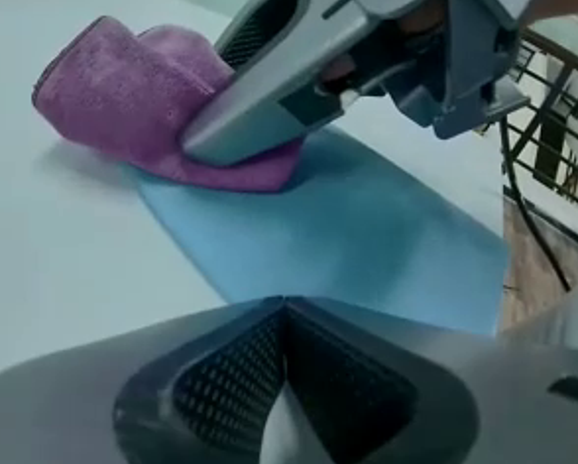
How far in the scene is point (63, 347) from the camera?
9.9 centimetres

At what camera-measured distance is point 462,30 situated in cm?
7.0

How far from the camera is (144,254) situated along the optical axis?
0.13 meters

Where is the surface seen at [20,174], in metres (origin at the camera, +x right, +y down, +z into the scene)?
(-0.155, -0.024, 0.135)

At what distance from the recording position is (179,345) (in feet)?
0.24

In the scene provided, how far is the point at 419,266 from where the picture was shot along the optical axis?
15.7cm

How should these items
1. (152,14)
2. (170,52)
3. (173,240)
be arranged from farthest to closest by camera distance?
(152,14)
(173,240)
(170,52)

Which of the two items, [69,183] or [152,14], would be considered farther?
[152,14]

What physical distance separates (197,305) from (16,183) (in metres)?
0.12

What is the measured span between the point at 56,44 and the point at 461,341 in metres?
0.42

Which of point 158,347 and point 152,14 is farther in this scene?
point 152,14

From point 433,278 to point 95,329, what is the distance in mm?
159

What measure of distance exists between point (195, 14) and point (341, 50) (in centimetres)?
47.9

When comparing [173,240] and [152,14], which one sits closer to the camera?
[173,240]

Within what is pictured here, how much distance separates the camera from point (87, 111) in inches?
4.62

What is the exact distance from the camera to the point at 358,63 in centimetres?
9.6

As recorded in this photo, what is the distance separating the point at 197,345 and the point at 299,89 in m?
0.09

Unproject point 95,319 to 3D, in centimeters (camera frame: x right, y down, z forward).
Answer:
(-7.6, 3.9, 10.9)

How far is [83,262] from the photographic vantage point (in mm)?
121

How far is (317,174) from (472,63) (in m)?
0.12

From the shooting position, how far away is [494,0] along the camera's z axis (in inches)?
2.29

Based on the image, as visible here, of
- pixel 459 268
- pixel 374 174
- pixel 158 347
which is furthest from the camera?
pixel 374 174

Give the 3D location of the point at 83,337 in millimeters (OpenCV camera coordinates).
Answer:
(-78, 45, 104)
